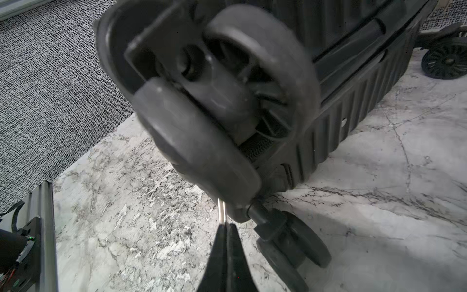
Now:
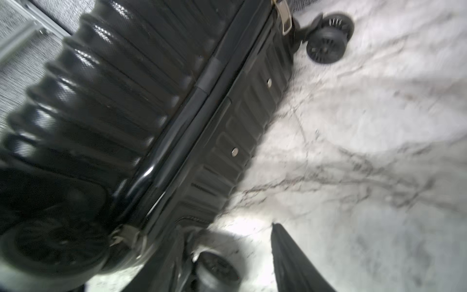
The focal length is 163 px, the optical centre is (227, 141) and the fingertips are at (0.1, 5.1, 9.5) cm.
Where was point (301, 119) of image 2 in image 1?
[404, 138]
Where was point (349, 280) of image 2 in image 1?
out of view
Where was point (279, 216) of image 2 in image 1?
[359, 228]
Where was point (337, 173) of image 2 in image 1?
[455, 211]
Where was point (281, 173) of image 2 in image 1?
[367, 185]
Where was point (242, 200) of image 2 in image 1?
[308, 195]
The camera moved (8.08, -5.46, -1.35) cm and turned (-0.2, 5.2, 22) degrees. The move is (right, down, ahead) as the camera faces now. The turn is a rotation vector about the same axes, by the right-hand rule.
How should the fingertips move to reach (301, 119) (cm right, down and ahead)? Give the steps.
Match in image 1: (404, 138)
Lens distortion: small
Corrected for the turn = (404, 138) rotated by (0.2, -5.2, -22) degrees = (362, 80)
Shift in x = 362 - 301 = 61 px
Pixels from centre = 362 - 227 = 135 px
Depth = (focal length × move right - pixels from centre × move ahead) / shift = (163 × 8.08 - 135 × (-1.35)) / 61 = (1317.04 - (-182.25)) / 61 = 1499.29 / 61 = 24.6 cm
Right of the camera = (x - centre x) × depth / focal length = (301 - 227) × 24.6 / 163 = 11.2 cm
Down from the camera = (y - centre y) × depth / focal length = (119 - 141) × 24.6 / 163 = -3.3 cm
From the fingertips = (right, down, depth) - fingertips = (11.2, -3.3, 24.6) - (0.1, 5.1, 9.5) = (11.1, -8.4, 15.1) cm
Between the fingers? no
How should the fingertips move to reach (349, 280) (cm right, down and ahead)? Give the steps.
Match in image 1: out of view, so can't triangulate
Estimated depth ≈ 14.0 cm
Right of the camera ≈ 10.5 cm
Down from the camera ≈ 11.1 cm
From the fingertips = (right, down, depth) - fingertips = (10.5, 11.1, 14.0) - (0.1, 5.1, 9.5) = (10.4, 6.0, 4.5) cm
Between the fingers? no
